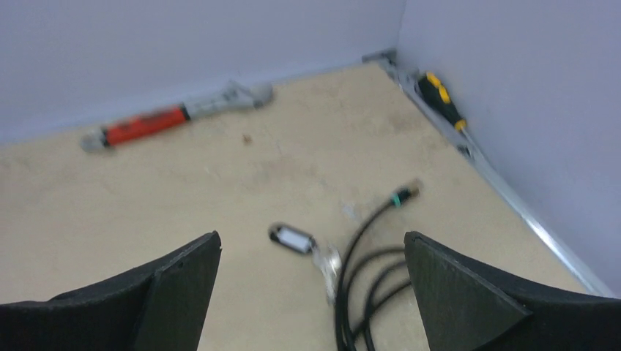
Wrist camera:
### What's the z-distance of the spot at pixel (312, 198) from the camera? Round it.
It's about 34 centimetres away.

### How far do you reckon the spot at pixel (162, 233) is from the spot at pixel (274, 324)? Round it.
About 15 centimetres.

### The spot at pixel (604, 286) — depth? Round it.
It's 28 centimetres away.

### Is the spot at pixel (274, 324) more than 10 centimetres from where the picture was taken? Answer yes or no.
Yes

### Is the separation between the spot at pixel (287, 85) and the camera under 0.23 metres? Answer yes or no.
No

